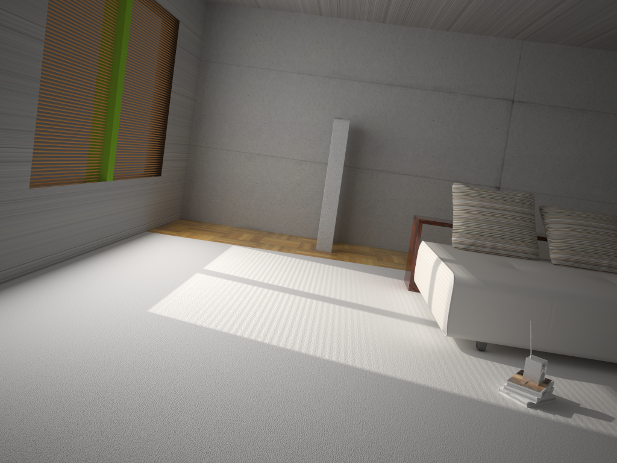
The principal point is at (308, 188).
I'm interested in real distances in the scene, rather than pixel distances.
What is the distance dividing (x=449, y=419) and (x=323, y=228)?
4168mm

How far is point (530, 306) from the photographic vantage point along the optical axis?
358 centimetres

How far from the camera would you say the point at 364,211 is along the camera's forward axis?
762cm

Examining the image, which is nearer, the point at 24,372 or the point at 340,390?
the point at 24,372

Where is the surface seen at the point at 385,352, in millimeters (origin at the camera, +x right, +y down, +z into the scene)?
(495, 1054, 3435)

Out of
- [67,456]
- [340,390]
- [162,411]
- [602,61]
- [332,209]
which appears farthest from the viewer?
[602,61]

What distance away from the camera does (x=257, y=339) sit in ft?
11.0

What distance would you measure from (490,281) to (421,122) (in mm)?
4174

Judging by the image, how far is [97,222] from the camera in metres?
5.11

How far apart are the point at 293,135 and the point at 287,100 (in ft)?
1.66

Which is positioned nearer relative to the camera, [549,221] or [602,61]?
[549,221]

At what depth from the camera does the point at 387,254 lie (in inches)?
282

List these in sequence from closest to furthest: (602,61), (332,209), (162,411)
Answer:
(162,411), (332,209), (602,61)

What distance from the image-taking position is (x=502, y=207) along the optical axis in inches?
196

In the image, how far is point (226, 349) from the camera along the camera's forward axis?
3.12 metres

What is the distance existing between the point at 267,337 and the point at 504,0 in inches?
179

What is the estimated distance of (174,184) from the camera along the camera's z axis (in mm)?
7269

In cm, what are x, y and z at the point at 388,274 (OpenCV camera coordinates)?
(89, 94, 591)

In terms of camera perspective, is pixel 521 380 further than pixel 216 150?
No

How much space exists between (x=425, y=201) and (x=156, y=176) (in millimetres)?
3670

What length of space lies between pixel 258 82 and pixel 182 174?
1.70m

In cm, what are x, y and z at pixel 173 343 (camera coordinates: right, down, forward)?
(-78, 90, 310)

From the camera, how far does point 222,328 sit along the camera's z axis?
11.4 feet
